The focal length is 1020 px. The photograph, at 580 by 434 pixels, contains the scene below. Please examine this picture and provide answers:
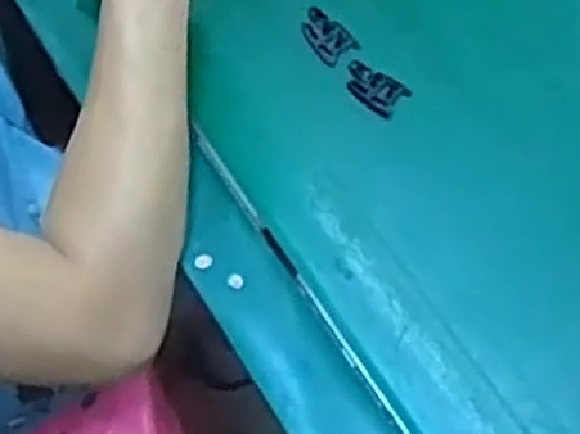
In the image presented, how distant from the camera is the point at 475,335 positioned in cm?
57.7

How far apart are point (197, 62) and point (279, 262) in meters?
0.15

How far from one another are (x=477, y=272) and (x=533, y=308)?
0.04 metres

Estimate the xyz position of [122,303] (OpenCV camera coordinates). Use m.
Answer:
(-0.090, 0.047, 0.565)

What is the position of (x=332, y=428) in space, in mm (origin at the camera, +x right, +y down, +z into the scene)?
(24, 117, 567)

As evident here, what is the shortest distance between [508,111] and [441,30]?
0.247 feet

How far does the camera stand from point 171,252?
1.975ft

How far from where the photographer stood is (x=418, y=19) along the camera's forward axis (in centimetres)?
67.4

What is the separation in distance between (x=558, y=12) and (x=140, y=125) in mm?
289

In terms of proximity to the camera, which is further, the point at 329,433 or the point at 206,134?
the point at 206,134

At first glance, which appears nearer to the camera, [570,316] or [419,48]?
[570,316]

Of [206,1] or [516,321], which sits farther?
[206,1]

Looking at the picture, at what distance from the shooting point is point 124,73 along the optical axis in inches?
23.39

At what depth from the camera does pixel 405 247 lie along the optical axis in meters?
0.61

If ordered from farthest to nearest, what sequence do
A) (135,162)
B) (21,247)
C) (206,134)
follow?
1. (206,134)
2. (135,162)
3. (21,247)

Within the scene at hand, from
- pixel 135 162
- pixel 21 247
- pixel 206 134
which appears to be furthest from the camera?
pixel 206 134

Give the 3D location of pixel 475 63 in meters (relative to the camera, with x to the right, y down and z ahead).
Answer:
(0.121, -0.100, 0.656)

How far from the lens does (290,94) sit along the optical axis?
25.84 inches

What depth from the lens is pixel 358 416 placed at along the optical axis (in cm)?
56.7

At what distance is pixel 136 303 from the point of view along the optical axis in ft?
1.88

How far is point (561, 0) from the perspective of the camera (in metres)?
0.67

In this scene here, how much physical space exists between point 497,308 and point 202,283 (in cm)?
17.4

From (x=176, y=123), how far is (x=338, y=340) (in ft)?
0.53
